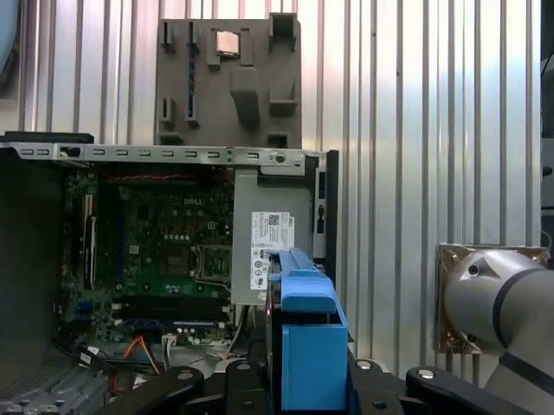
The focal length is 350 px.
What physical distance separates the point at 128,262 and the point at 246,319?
0.184m

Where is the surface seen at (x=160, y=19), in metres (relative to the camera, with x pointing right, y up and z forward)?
(-0.162, 0.272, 0.482)

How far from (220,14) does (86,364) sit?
51.5cm

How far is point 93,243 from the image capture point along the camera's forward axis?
16.15 inches

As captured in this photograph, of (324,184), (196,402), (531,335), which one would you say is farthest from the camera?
(531,335)

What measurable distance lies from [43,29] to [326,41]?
423 mm

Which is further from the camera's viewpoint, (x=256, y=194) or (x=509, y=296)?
(x=509, y=296)

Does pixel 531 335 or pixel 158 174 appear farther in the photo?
pixel 531 335

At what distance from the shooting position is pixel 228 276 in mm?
480

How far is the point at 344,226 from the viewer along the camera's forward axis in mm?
509

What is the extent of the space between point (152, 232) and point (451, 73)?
50.1 centimetres

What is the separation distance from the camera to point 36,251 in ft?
1.375

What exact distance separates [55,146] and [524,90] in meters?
0.633

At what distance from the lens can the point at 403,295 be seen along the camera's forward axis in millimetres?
506

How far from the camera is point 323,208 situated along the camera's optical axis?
33.5cm

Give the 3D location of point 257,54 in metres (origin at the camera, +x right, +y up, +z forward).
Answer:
(-0.026, 0.231, 0.502)

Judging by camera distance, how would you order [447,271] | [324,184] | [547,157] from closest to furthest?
[324,184] → [447,271] → [547,157]

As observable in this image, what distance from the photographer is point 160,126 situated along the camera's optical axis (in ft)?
1.621

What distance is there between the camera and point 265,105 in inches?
19.68

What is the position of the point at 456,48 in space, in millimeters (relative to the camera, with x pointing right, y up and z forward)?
(277, 248, 518)

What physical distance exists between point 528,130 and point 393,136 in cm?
20.9

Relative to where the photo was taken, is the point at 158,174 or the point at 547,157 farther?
the point at 547,157

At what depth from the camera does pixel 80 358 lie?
414mm
